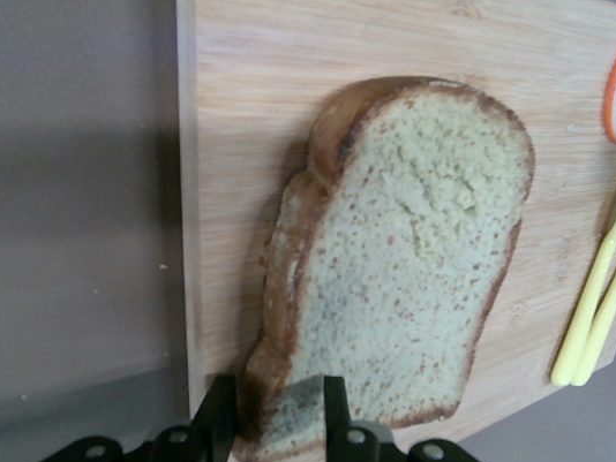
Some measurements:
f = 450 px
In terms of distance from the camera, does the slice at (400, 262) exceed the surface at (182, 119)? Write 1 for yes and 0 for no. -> 1
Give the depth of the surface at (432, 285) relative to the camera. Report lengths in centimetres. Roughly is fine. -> Roughly 16 centimetres from the viewpoint.
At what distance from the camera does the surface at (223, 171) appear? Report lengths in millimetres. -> Estimated at 135 millimetres.
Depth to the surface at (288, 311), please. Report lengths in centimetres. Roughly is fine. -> That's 14 centimetres.
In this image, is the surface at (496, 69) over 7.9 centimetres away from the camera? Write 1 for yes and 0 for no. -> 1
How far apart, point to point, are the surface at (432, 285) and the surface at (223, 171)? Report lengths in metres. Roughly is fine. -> Looks like 0.09 metres.
